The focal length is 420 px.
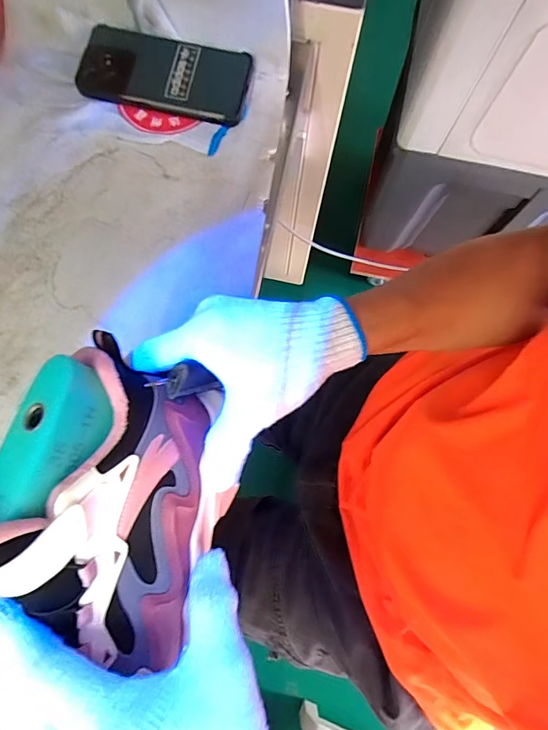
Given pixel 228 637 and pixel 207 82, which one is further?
pixel 207 82

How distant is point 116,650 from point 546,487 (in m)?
0.269

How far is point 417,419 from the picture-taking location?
14.51 inches

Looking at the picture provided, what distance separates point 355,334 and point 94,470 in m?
0.184

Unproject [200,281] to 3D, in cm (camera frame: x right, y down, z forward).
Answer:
(-6.8, -7.8, 38.9)

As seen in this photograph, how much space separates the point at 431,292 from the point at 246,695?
0.930 ft

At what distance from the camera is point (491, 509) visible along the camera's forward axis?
11.19 inches

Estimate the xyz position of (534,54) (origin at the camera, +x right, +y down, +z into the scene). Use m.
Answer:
(0.330, -0.393, 0.532)

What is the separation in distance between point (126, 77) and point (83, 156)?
0.090m

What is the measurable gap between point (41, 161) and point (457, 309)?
0.408 meters

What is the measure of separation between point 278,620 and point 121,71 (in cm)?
59.7

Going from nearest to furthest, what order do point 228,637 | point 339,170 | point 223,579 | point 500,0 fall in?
point 228,637 < point 223,579 < point 500,0 < point 339,170

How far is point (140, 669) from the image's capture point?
0.811 feet

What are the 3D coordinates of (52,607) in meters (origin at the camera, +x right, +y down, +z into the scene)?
(-0.118, 0.130, 0.225)

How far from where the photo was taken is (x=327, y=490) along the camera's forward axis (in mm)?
486

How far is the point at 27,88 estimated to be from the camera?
419 millimetres

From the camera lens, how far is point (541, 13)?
48.1 cm

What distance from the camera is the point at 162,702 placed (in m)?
0.208

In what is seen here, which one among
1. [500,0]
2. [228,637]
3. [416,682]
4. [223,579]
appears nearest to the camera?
[228,637]

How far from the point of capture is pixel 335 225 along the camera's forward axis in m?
1.509

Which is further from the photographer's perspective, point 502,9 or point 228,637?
point 502,9

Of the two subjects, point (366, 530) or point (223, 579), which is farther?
point (366, 530)

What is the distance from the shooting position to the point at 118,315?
1.237ft
